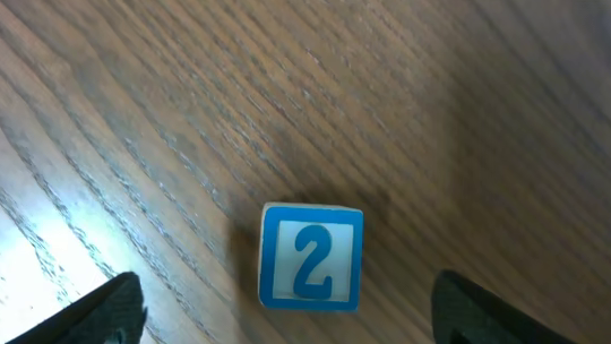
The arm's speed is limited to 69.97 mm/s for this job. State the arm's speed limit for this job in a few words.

69.97 mm/s

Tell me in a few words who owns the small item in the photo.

Can't tell from the photo.

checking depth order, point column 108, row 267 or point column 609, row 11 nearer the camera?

point column 108, row 267

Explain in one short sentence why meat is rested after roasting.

Resting lets the meat hold on to more of its juices when it is sliced.

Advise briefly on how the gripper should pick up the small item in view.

Grip opposite sides gently, then lift straight up.

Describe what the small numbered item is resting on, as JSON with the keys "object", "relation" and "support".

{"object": "numbered block", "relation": "on", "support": "wooden surface"}

